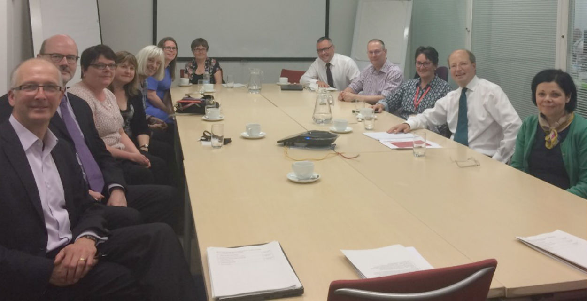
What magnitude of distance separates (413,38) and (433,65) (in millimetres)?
3016

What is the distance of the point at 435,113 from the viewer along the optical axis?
345 centimetres

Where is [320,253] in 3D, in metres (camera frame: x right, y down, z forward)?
(0.08, 0.29, 1.46)

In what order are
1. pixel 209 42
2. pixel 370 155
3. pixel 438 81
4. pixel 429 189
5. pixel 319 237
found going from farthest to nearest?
pixel 209 42 > pixel 438 81 > pixel 370 155 > pixel 429 189 > pixel 319 237

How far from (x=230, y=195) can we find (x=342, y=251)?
0.63m

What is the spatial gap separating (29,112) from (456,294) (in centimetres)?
150

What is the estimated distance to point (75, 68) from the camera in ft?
9.05

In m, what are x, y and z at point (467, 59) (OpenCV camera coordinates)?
(1.10, -0.57, 3.26)

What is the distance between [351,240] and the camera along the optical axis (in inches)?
60.8

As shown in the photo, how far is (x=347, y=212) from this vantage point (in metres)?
1.77

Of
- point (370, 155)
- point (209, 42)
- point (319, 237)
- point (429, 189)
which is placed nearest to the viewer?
point (319, 237)

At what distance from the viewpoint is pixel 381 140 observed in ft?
9.48

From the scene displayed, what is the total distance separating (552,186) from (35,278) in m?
1.93

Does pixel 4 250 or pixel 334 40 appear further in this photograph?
pixel 334 40

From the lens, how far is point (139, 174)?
9.75 feet

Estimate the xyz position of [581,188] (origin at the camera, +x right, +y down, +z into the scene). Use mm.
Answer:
(1303, 173, 2336)

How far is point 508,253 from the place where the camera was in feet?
4.80

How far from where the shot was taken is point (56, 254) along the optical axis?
1.75 metres

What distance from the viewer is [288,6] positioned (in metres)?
6.98

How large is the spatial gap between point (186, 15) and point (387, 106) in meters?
3.46

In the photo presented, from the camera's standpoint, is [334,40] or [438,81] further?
[334,40]

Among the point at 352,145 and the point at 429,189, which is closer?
the point at 429,189

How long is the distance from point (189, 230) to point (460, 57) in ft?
6.53
